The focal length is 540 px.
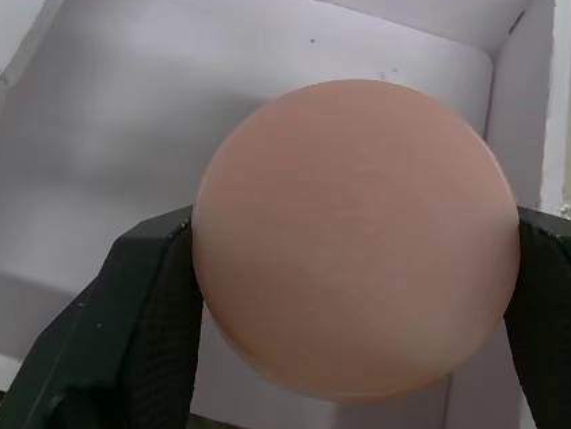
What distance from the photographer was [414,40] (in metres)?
0.18

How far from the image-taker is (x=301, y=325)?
0.273ft

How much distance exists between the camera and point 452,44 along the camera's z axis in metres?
0.18

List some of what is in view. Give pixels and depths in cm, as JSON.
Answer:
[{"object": "pink round makeup sponge", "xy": [357, 235], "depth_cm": 8.7}]

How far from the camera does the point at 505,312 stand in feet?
0.31

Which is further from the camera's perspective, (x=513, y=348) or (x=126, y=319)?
(x=513, y=348)

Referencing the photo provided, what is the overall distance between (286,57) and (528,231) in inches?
4.27

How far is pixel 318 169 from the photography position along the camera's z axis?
0.09 m

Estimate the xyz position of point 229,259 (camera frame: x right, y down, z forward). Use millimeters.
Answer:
(-9, 7, 87)

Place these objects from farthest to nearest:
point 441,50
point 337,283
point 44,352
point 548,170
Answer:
point 441,50, point 548,170, point 337,283, point 44,352

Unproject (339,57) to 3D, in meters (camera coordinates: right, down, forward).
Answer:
(0.018, -0.052, 0.174)

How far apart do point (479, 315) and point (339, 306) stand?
2.2cm

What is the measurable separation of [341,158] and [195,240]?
0.03 meters

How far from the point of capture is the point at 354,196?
0.09 meters

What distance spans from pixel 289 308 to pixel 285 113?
0.03 meters

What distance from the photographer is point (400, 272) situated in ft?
0.28

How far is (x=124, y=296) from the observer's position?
7.0 cm

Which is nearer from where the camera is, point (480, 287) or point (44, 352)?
point (44, 352)
